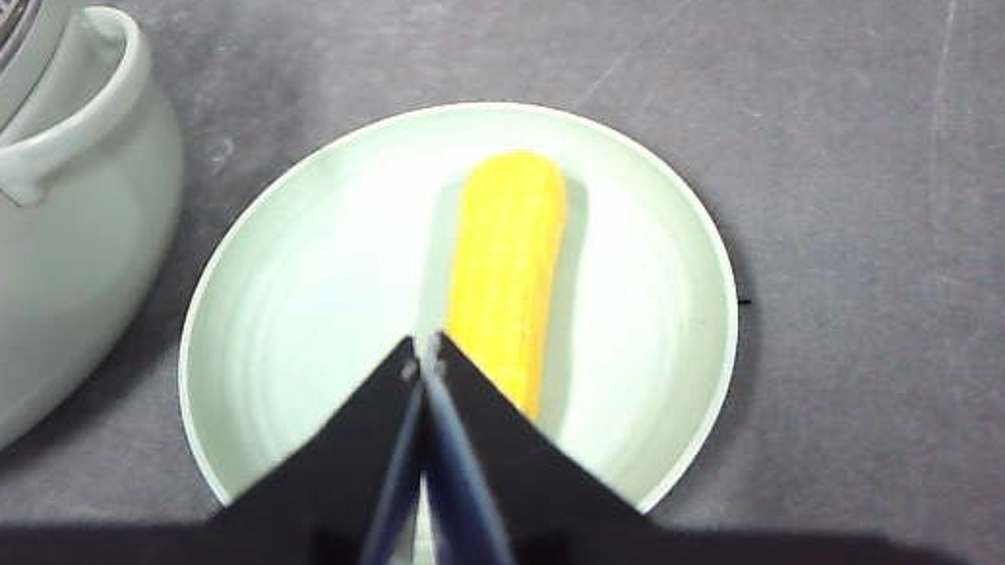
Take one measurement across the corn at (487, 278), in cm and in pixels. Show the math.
Actual size ≈ 3.8 cm
Edge pixels: (449, 273), (552, 288)
Apparent size = √((552 − 449)² + (288 − 273)²) = 104 px
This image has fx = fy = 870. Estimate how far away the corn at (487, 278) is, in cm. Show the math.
Depth = focal length × actual size / apparent size = 870 × 3.8 / 104 = 31.8 cm
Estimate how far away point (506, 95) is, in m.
0.411
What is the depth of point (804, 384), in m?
0.294
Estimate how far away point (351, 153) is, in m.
0.377
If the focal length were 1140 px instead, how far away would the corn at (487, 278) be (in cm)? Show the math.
Depth = focal length × actual size / apparent size = 1140 × 3.8 / 104 = 41.7 cm
